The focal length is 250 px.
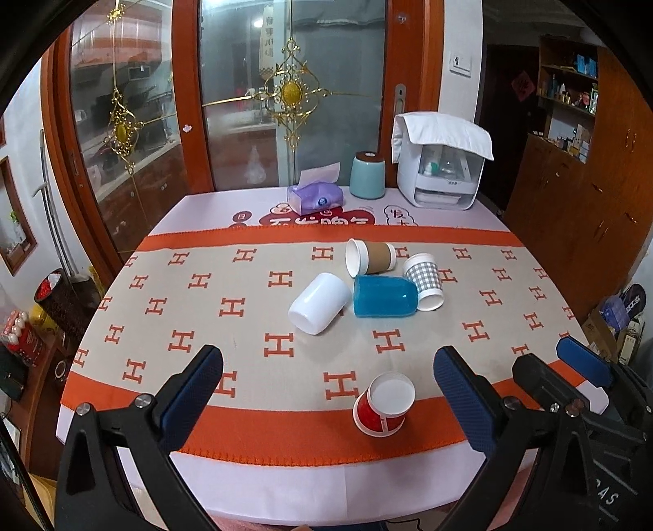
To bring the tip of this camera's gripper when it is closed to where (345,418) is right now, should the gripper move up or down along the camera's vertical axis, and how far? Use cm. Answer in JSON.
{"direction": "down", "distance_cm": 15.1}

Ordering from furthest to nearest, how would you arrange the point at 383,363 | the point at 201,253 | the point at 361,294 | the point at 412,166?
the point at 412,166, the point at 201,253, the point at 361,294, the point at 383,363

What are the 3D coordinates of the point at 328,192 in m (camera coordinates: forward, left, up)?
(0.668, -0.010, 0.233)

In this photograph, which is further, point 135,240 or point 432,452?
point 135,240

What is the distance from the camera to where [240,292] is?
45.7cm

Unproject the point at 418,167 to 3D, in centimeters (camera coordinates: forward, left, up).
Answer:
(63.3, -26.7, 31.2)

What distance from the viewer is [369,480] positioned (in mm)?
228

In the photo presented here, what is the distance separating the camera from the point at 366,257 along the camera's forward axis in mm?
452

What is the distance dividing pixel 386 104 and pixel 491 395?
0.857 m

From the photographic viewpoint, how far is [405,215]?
0.690 meters

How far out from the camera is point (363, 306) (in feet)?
1.284

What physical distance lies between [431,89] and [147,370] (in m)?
1.034

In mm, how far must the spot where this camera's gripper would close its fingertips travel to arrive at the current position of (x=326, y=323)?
249

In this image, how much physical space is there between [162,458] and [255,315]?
0.382m

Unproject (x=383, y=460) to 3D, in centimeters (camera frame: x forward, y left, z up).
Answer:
(24.7, -7.2, -22.9)

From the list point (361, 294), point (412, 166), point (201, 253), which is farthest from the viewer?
point (412, 166)

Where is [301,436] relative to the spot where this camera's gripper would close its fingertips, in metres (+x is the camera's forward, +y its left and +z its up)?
(0.143, 0.029, -0.168)

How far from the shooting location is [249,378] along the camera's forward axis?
1.088 ft

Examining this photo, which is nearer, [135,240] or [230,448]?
[230,448]

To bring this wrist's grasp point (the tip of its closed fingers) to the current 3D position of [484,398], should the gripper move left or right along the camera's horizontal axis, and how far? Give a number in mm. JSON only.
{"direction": "right", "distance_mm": 55}

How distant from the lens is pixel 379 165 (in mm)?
682

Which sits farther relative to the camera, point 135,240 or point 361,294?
point 135,240

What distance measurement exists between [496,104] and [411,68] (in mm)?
2552

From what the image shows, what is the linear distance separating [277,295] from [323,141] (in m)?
0.588

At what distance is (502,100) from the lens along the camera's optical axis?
5.759 ft

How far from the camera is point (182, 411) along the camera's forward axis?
0.072m

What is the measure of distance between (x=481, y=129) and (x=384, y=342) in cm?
70.5
